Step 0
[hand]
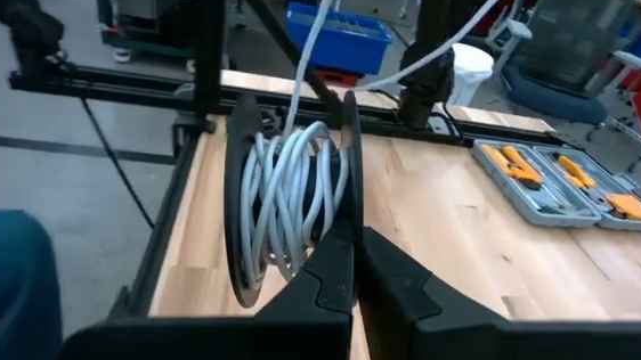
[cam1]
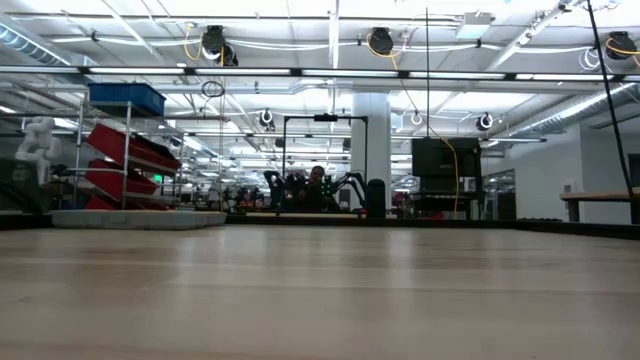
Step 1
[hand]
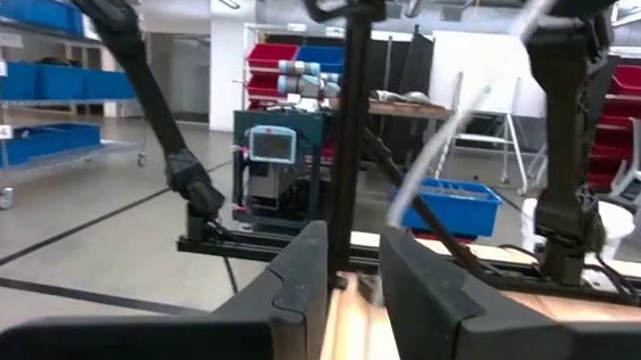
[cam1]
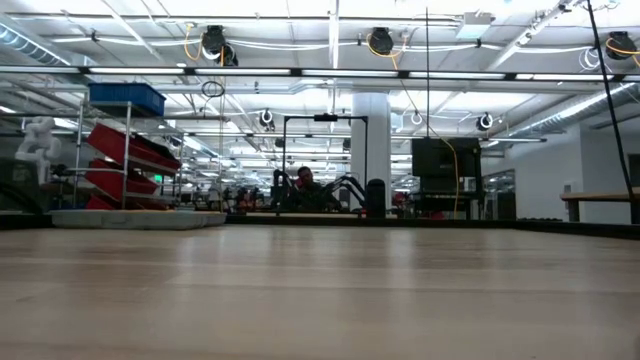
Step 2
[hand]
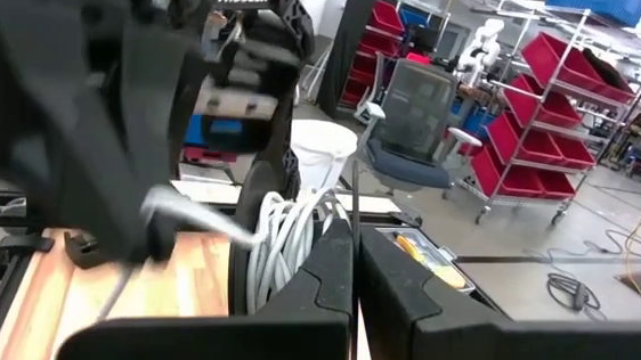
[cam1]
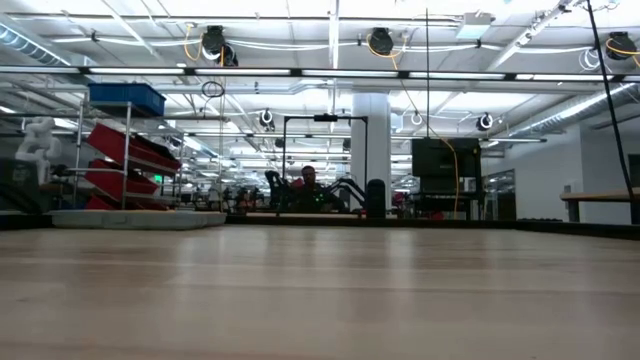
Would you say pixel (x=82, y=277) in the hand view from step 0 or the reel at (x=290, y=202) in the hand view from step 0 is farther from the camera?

pixel (x=82, y=277) in the hand view from step 0

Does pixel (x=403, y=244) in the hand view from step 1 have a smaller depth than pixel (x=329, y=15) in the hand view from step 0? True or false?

true

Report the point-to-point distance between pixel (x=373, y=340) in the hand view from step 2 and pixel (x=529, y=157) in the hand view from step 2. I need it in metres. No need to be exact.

3.4

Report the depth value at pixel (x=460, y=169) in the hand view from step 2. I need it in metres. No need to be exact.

3.5

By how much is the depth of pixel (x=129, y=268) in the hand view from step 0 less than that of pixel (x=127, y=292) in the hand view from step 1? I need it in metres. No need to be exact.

0.6

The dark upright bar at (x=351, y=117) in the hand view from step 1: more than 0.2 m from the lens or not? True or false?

true

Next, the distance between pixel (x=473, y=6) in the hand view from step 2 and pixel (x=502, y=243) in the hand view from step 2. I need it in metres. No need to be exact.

4.1

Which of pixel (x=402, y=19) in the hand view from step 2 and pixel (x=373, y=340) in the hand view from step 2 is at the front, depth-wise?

pixel (x=373, y=340) in the hand view from step 2

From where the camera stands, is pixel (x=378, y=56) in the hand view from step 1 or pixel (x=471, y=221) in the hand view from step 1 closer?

pixel (x=471, y=221) in the hand view from step 1

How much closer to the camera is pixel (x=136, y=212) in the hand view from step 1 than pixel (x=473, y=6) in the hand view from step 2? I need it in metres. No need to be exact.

2.5

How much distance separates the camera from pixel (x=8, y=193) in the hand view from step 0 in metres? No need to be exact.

1.3

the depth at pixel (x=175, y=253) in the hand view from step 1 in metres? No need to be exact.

2.2

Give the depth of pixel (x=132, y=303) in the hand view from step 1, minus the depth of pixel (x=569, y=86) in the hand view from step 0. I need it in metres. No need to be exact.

-0.4

